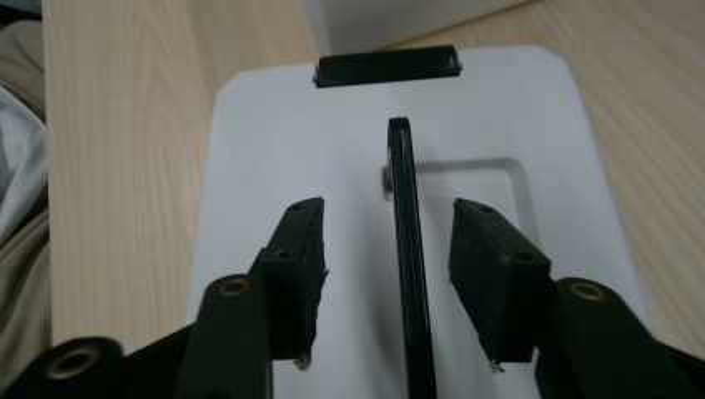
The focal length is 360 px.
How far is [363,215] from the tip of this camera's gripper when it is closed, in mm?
39

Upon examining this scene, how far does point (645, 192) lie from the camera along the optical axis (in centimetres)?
17.3

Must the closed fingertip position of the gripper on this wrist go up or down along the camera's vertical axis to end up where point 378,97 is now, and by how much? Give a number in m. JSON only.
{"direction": "up", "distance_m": 0.054}

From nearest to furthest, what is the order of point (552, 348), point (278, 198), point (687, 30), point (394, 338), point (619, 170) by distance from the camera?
point (552, 348)
point (394, 338)
point (278, 198)
point (619, 170)
point (687, 30)

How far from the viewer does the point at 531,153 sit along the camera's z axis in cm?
15.4

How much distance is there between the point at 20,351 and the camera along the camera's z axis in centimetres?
25.0

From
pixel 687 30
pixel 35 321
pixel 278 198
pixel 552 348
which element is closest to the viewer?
pixel 552 348

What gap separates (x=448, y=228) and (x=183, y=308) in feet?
0.42

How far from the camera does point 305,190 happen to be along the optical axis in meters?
0.16

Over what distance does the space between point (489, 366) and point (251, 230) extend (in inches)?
4.18

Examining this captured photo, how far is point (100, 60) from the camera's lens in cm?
23.0

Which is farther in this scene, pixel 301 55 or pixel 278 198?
pixel 301 55

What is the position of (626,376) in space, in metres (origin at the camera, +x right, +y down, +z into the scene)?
(0.038, 0.024, 0.049)

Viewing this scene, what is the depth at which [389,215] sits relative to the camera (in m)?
0.15

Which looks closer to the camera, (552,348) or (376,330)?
(552,348)

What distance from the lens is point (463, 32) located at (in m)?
0.21

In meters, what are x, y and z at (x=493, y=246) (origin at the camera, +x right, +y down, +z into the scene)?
(0.030, 0.010, 0.076)

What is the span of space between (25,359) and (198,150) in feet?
0.67

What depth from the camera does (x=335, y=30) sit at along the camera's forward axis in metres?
0.18

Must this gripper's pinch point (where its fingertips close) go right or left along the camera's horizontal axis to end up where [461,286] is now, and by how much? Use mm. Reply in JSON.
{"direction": "right", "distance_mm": 19}

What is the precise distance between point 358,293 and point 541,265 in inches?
3.28

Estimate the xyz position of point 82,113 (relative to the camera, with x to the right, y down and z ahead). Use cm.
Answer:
(-16.3, -5.2, 21.7)

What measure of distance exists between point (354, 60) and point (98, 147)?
15.6cm

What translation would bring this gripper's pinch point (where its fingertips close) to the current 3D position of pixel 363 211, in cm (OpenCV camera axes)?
(-0.4, -0.1, 3.9)

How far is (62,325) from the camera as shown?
174 millimetres

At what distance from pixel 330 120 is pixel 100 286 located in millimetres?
141
